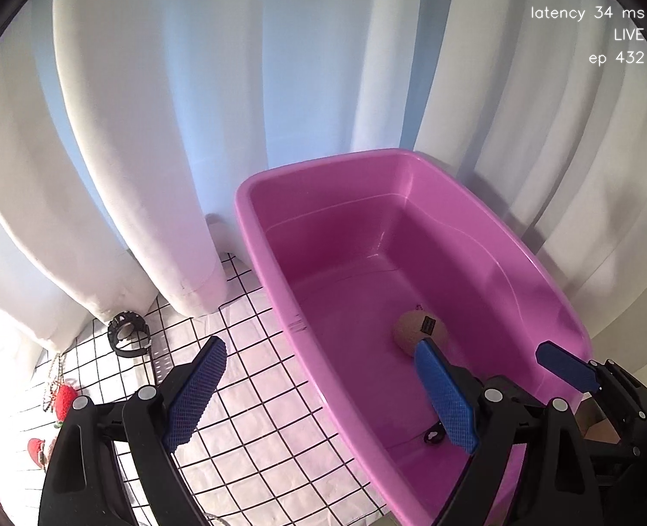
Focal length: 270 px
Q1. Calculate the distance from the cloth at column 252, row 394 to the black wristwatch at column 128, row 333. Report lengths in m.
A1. ~0.205 m

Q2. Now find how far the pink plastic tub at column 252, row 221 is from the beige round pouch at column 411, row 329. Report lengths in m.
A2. ~0.236 m

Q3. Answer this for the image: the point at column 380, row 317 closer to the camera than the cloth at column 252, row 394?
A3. no

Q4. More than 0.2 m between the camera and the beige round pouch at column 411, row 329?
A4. yes

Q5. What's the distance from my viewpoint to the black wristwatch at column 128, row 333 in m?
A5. ~0.299 m

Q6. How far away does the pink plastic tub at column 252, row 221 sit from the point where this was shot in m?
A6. ~0.212 m

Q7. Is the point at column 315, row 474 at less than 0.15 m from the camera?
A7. no

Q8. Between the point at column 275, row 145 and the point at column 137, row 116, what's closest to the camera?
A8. the point at column 137, row 116

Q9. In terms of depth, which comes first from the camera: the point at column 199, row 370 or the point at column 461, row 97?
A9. the point at column 199, row 370

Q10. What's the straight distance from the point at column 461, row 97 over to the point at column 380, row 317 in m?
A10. ~0.332 m

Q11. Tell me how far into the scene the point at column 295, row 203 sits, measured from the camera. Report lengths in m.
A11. ~0.296 m

